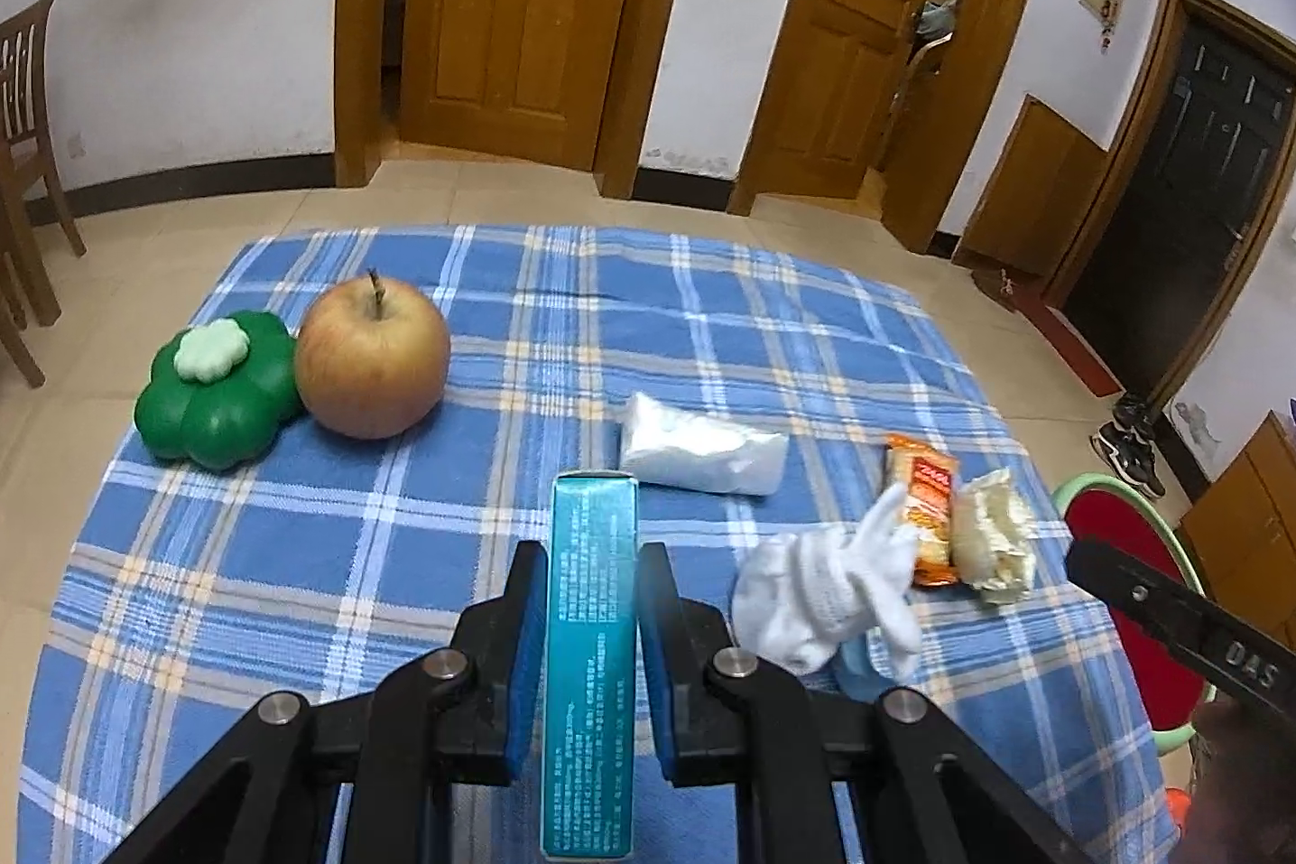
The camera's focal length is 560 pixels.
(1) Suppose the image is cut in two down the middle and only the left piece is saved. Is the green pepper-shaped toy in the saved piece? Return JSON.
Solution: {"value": "yes"}
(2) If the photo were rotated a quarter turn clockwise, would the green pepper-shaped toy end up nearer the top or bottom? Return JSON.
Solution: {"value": "top"}
